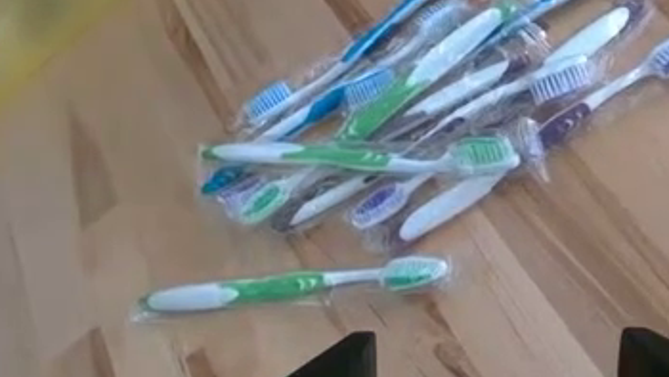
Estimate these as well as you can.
Q: What's the distance from my viewpoint to pixel column 153, row 201?
A: 40.8 cm.
Q: What's the distance to pixel column 650, row 54 from the camera position?
A: 28.4 cm.
Q: What distance separates pixel column 410, row 226 from the camera?
A: 30.5 cm.
Q: Let me know the depth of pixel column 658, row 94.
A: 27.6 cm.
Q: How far from the camera would you say pixel column 171, row 307 is?
A: 35.8 cm.
Q: Work out how far pixel column 547, row 119 is from pixel column 410, row 226.
A: 8.6 cm.
Q: So how far away from us is pixel column 20, row 207 in this picture?
A: 46.9 cm.
Q: What is the depth value of pixel column 547, row 119?
A: 29.5 cm.
